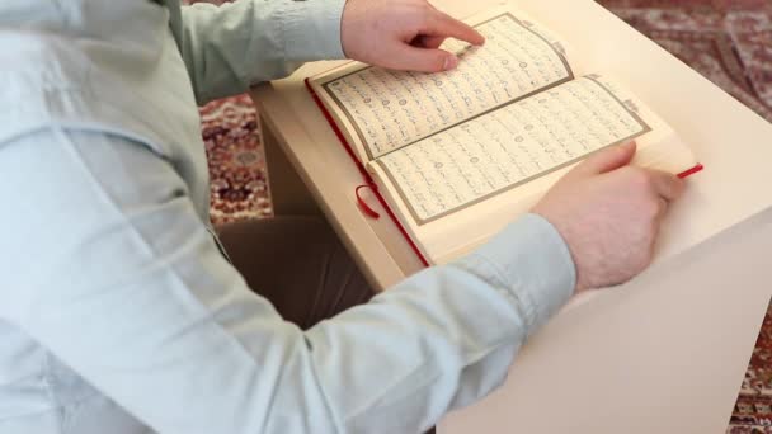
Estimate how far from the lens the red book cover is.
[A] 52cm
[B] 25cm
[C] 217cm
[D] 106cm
[D]
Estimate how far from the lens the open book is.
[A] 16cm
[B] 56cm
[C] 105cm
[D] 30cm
[C]
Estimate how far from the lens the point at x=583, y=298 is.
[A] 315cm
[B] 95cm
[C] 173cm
[B]
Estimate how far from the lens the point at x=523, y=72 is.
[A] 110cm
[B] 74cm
[A]
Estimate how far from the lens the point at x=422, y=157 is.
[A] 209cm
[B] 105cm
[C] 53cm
[B]
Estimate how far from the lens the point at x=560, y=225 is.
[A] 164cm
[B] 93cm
[B]
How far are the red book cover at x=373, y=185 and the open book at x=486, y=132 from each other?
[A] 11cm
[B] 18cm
[A]
